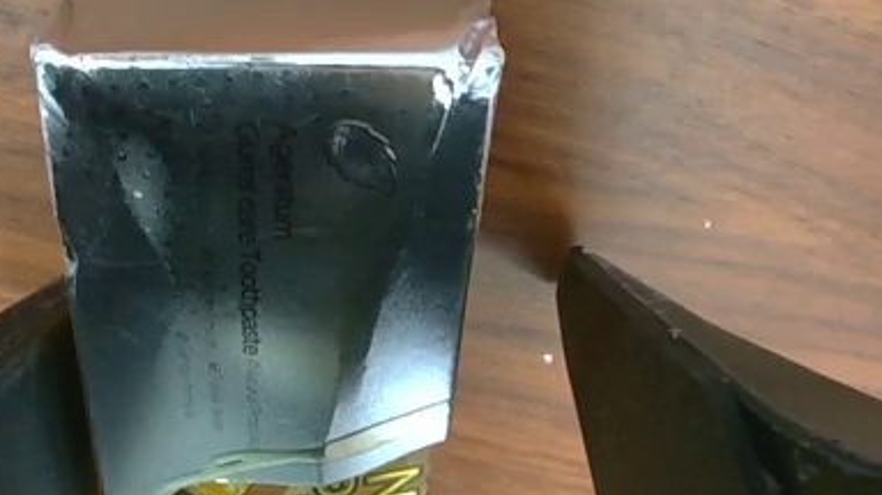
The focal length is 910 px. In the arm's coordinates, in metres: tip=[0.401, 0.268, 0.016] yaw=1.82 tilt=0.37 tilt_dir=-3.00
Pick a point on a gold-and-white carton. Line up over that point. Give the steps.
Gold-and-white carton: pixel (268, 192)
Where the gripper would land: (343, 268)
Offset right in the picture ≈ -0.008 m
Offset up in the picture ≈ 0.041 m
Picture right, in the arm's axes = (cos(yaw), sin(yaw)) = (cos(1.82), sin(1.82)) = (-0.247, 0.969)
Picture up, in the arm's axes = (-sin(yaw), cos(yaw)) = (-0.969, -0.247)
Move = offset right × picture right + offset up × picture up = -0.008 × (-0.247, 0.969) + 0.041 × (-0.969, -0.247) = (-0.038, -0.018) m
Target = tip + move = (0.401, 0.268) + (-0.038, -0.018) = (0.363, 0.250) m
Length of the move = √((-0.038)² + (-0.018)²) = 0.042 m
Lined up before the move (within 0.02 m)? 0.042 ≥ 0.02, so no
